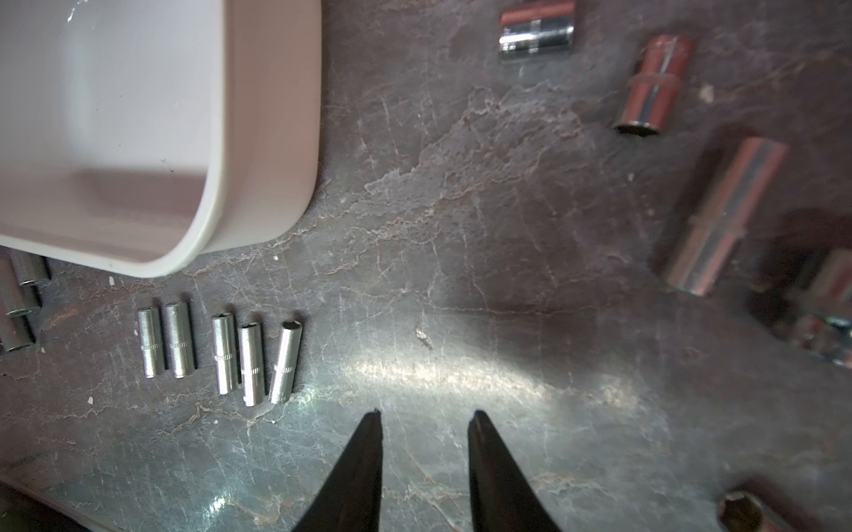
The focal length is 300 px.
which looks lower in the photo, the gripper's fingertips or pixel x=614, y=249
the gripper's fingertips
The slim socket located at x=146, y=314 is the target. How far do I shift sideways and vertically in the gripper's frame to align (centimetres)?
left: 19.4 cm and down: 3.8 cm
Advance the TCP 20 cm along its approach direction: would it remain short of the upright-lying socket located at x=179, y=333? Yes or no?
no
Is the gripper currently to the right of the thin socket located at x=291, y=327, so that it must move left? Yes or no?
yes
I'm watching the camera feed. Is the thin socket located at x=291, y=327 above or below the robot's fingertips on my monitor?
above
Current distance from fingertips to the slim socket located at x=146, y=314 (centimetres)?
22.6 cm
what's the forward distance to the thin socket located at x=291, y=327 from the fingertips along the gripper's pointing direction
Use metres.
0.072 m
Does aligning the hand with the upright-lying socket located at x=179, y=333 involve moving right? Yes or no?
no
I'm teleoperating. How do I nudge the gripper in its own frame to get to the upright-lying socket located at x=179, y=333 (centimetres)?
left: 16.3 cm, down: 4.2 cm and forward: 9.5 cm
